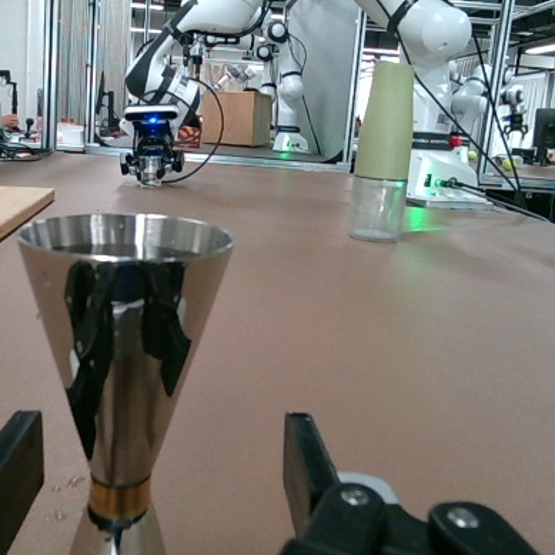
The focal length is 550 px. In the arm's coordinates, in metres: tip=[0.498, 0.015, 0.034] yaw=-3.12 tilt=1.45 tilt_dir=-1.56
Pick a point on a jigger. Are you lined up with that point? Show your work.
Jigger: pixel (126, 286)
Where the gripper would land, going straight down: (160, 512)
Offset right in the picture ≈ -0.006 m
Offset up in the picture ≈ -0.048 m, after correcting for the viewing angle (in raw pixels, the point is above the landing spot)
Picture right, in the arm's axes = (cos(yaw), sin(yaw)) = (cos(-3.12), sin(-3.12)) = (-1.000, -0.022)
Picture up, in the arm's axes = (-sin(yaw), cos(yaw)) = (0.022, -1.000)
Move = offset right × picture right + offset up × picture up = -0.006 × (-1.000, -0.022) + (-0.048) × (0.022, -1.000) = (0.005, 0.048) m
Target = tip + move = (0.498, 0.015) + (0.005, 0.048) = (0.503, 0.063) m
Length of the move = √(0.005² + 0.048²) = 0.048 m
Lined up (within 0.02 m)? 0.048 ≥ 0.02, so no
